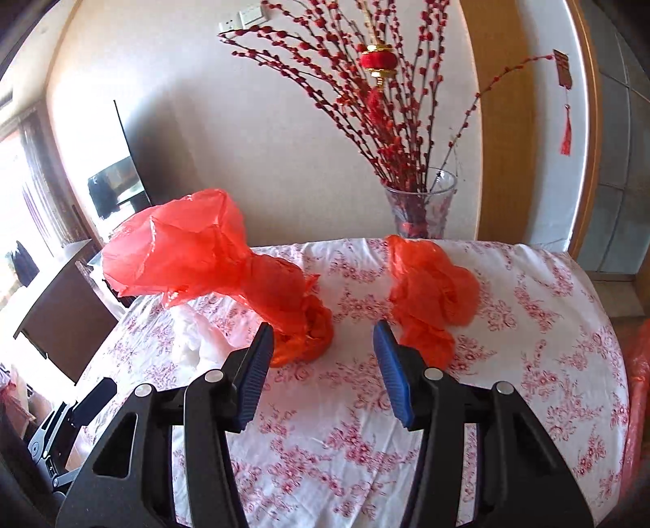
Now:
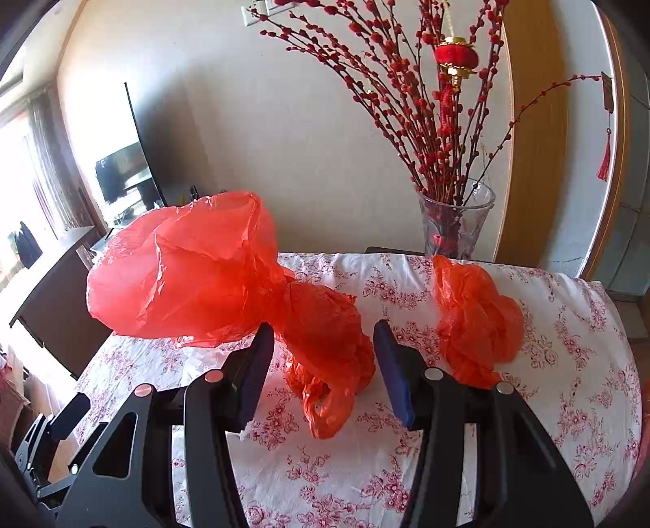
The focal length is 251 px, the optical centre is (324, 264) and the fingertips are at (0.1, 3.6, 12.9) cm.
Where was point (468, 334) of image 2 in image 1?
[419, 299]
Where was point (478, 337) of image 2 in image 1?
[430, 303]
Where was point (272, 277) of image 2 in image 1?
[238, 252]
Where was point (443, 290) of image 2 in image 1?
[396, 264]
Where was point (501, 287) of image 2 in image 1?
[455, 259]
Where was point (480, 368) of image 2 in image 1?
[429, 328]
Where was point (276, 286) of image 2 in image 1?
[241, 258]
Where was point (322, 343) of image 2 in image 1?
[278, 302]
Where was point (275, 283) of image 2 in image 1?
[241, 256]
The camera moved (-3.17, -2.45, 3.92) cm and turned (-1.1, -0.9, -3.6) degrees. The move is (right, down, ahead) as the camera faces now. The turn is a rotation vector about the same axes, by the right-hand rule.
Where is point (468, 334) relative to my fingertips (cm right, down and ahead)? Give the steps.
In image 1: (419, 299)
Lens distortion: too large to triangulate
Depth ≈ 16.0 cm
Right of the camera ≈ 10.8 cm
Down from the camera ≈ 5.2 cm
Offset = (right, down, depth) - fingertips = (10.8, 5.2, 16.0) - (0.1, 3.6, 12.9) = (10.7, 1.6, 3.1) cm
If I closed now, would that point be between the fingertips? no
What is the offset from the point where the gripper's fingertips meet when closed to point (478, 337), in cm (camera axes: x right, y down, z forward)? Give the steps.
In image 1: (430, 303)
Lens distortion: too large to triangulate
Depth ≈ 15.9 cm
Right of the camera ≈ 11.8 cm
Down from the camera ≈ 5.6 cm
Offset = (right, down, depth) - fingertips = (11.8, 5.6, 15.9) - (0.1, 3.6, 12.9) = (11.7, 2.0, 3.0) cm
If I closed now, would that point be between the fingertips? no
